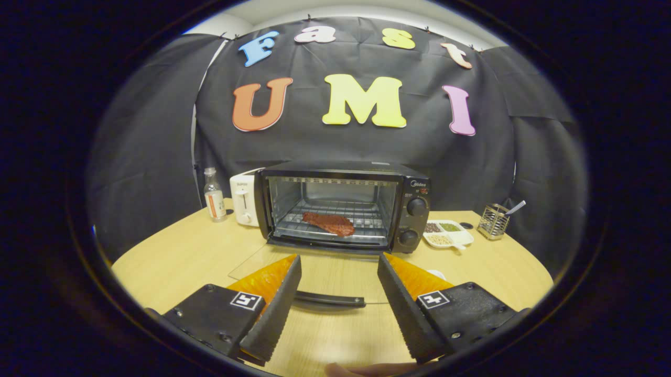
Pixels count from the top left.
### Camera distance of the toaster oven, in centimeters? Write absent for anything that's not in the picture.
Around 28.1 centimeters

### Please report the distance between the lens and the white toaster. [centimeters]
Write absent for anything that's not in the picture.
Around 40.6 centimeters

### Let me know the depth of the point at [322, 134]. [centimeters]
Around 65.4 centimeters

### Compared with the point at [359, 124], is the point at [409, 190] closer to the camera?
Yep

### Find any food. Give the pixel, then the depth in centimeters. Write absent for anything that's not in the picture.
[329, 223], 36.6 centimeters

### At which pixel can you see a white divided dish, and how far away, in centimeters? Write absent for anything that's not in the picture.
[448, 234], 39.3 centimeters

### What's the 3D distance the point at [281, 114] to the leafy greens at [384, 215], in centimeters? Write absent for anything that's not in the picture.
absent

